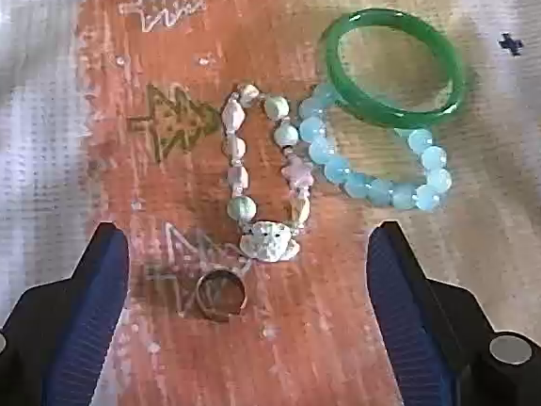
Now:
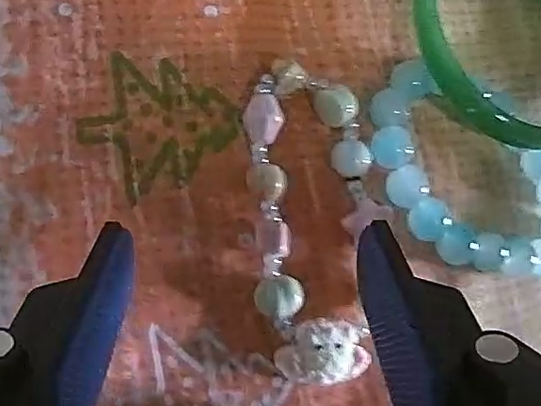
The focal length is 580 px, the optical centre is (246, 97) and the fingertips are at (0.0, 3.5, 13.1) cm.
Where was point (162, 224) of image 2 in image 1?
[175, 172]
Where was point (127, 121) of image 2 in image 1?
[156, 119]
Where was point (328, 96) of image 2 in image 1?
[271, 102]
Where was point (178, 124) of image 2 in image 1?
[184, 121]
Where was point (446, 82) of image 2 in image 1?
[347, 95]
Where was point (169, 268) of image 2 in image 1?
[178, 195]
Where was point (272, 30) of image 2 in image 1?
[240, 71]
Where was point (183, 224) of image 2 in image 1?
[187, 173]
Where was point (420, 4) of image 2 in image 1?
[328, 53]
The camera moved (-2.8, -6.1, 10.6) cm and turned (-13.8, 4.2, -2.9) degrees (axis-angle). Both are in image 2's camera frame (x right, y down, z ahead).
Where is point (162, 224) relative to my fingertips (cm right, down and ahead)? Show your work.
Match in image 1: (175, 172)
Lens distortion: small
Without the rotation = (175, 172) rotated by (13.8, -4.2, 2.9) degrees = (131, 27)
Parallax in y = 27 - 224 = -197 px
Pixels from centre = 27 - 97 = -70 px
Depth = (focal length × move down - pixels from centre × move ahead) / parallax = (580 × (-6.1) - (-70) × 10.6) / (-197) = (-3538 - (-742)) / (-197) = -2796 / (-197) = 14.2 cm
Right of the camera = (x - centre x) × depth / focal length = (162 - 246) × 14.2 / 580 = -2.1 cm
Down from the camera = (y - centre y) × depth / focal length = (224 - 97) × 14.2 / 580 = 3.1 cm
Offset = (right, down, depth) - fingertips = (-2.1, 3.1, 14.2) - (0.0, 3.5, 13.1) = (-2.1, -0.4, 1.1) cm
Between the fingers? maybe
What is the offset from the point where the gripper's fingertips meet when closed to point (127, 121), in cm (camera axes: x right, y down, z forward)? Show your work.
Match in image 1: (156, 119)
Lens distortion: small
Without the rotation = (156, 119) rotated by (13.8, -4.2, 2.9) degrees = (112, -29)
Parallax in y = -29 - 121 = -150 px
Pixels from centre = -29 - 97 = -126 px
Depth = (focal length × move down - pixels from centre × move ahead) / parallax = (580 × (-6.1) - (-126) × 10.6) / (-150) = (-3538 - (-1335.6)) / (-150) = -2202.4 / (-150) = 14.7 cm
Right of the camera = (x - centre x) × depth / focal length = (127 - 246) × 14.7 / 580 = -3.0 cm
Down from the camera = (y - centre y) × depth / focal length = (121 - 97) × 14.7 / 580 = 0.6 cm
Offset = (right, down, depth) - fingertips = (-3.0, 0.6, 14.7) - (0.0, 3.5, 13.1) = (-3.0, -2.9, 1.6) cm
Between the fingers? no
